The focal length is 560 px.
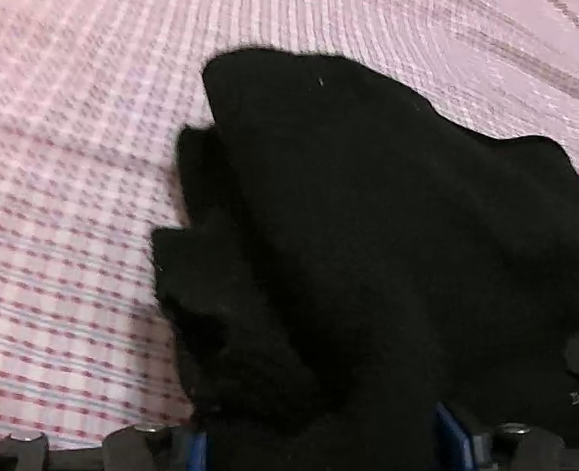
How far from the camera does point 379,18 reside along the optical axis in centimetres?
41.9

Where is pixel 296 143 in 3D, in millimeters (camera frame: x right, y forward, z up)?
(2, 200, 33)

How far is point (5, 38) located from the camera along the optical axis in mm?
232

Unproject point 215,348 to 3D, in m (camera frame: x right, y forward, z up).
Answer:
(-0.020, 0.152, -0.031)

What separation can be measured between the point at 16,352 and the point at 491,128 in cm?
33.4

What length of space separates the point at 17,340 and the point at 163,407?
0.162ft

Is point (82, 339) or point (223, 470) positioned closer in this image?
point (223, 470)

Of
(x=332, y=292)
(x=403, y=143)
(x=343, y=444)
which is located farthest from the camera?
(x=403, y=143)

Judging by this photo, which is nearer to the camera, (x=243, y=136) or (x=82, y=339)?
(x=82, y=339)

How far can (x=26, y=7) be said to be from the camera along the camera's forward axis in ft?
0.827

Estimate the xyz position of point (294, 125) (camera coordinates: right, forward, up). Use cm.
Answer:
(0.2, 20.8, 4.1)

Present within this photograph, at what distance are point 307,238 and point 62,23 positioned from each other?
185 millimetres

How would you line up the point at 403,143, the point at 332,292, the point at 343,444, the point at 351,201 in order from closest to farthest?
the point at 343,444 < the point at 332,292 < the point at 351,201 < the point at 403,143

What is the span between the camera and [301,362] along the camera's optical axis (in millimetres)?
149

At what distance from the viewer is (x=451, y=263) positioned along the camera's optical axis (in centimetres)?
19.7

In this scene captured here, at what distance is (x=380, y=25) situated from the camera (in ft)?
1.347

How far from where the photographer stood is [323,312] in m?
0.151

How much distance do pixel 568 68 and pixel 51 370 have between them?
0.579 m

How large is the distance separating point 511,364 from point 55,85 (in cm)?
21.6

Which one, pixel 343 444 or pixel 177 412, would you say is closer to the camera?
pixel 343 444

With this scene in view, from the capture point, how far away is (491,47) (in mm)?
496

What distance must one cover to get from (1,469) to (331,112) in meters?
0.182

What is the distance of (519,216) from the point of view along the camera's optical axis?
0.230 metres
